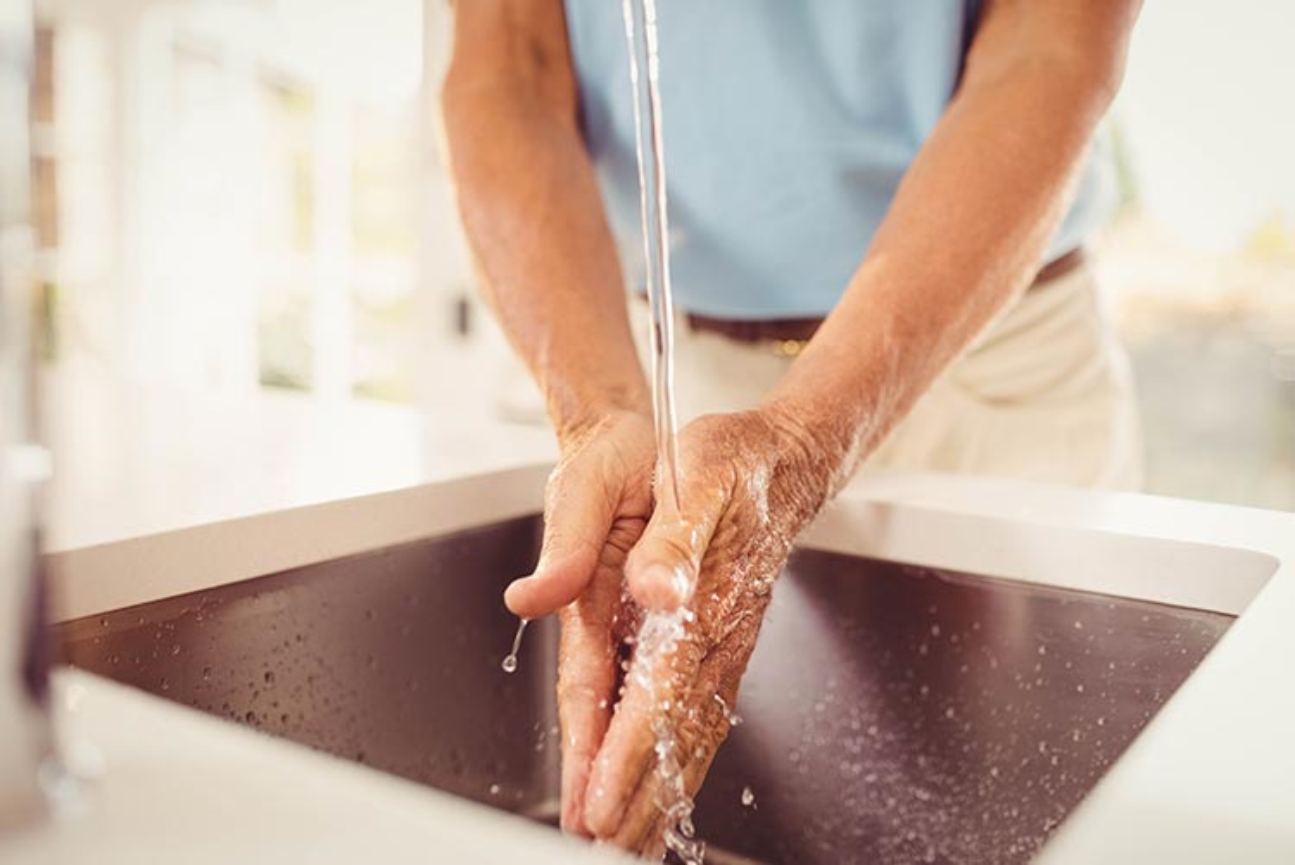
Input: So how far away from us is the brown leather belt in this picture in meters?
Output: 1.24
